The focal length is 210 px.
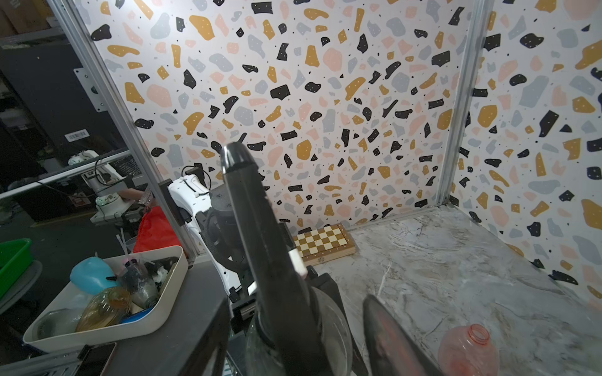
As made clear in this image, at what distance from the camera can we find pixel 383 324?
7.4 centimetres

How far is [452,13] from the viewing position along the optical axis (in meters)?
0.594

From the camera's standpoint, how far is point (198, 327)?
573 mm

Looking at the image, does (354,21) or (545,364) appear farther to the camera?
(354,21)

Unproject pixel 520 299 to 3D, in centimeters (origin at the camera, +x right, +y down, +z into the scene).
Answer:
(54.6, 25.6, 51.2)

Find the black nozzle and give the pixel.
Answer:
[261,243]

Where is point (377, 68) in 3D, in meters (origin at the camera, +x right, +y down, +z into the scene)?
(0.246, -0.335, 0.641)

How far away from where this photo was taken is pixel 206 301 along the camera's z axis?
2.078 feet

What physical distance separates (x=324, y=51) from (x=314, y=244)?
559 millimetres

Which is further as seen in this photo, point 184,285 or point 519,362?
point 184,285

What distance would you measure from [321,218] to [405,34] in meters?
0.618

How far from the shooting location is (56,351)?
55.7cm

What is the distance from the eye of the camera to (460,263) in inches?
24.21

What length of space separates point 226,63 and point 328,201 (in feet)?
1.784

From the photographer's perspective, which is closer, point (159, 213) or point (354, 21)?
point (354, 21)

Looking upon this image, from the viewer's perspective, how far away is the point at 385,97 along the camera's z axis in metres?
0.680

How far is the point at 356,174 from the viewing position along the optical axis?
0.787 meters

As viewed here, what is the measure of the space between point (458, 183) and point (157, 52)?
1.050 m
